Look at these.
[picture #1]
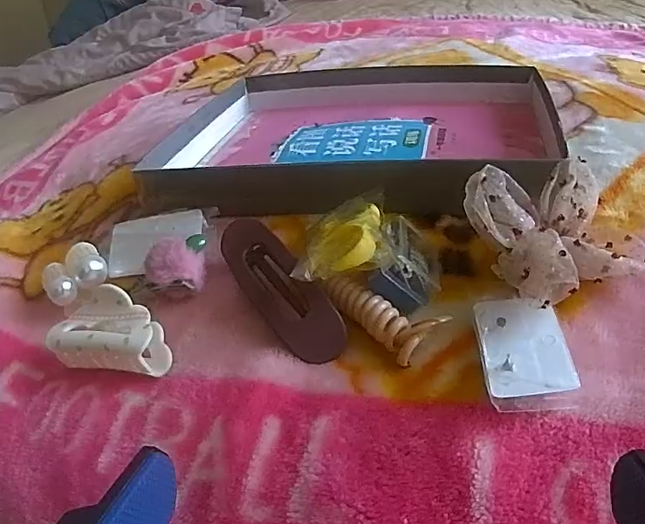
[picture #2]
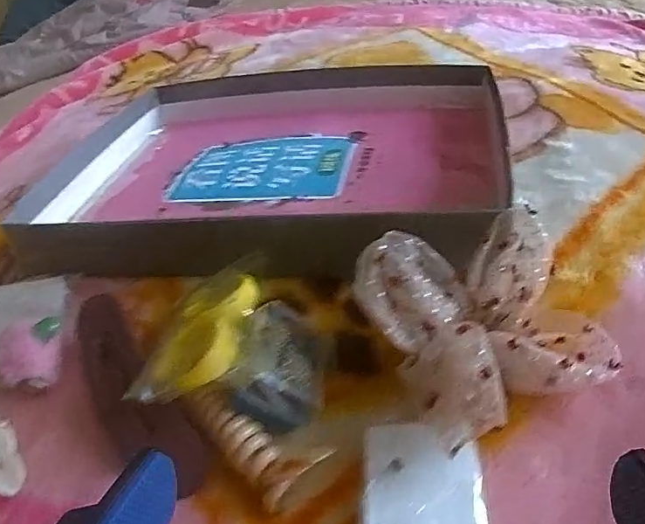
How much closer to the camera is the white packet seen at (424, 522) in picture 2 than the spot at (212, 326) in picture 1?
13.4cm

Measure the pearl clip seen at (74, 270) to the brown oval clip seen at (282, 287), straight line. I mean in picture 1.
~14.5cm

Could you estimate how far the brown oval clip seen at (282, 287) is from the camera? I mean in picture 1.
~28.2cm

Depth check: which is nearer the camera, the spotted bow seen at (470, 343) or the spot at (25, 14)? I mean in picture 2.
the spotted bow seen at (470, 343)

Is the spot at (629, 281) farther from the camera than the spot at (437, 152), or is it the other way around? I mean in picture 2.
the spot at (437, 152)

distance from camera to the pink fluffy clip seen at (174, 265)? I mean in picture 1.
~29.4cm

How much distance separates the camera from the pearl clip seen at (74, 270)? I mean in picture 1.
~32.1cm

